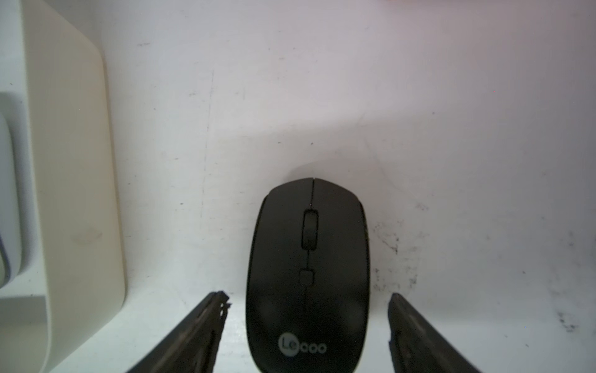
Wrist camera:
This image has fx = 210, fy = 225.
(1) Straight-line distance, gripper fingertips to the logo mouse at (290, 346)?
Solution: 0.015 m
(2) How far should the hand move laterally to line up with the slim black mouse at (309, 268)?
Solution: right 0.004 m
